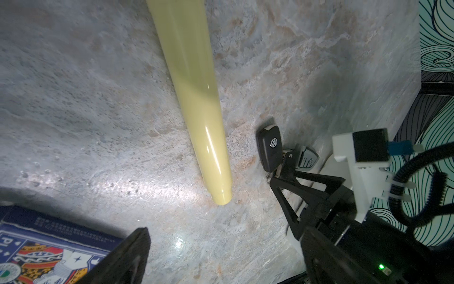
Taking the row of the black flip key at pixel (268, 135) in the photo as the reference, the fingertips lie below it.
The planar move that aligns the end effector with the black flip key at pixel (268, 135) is 0.06 m to the right and 0.01 m up.
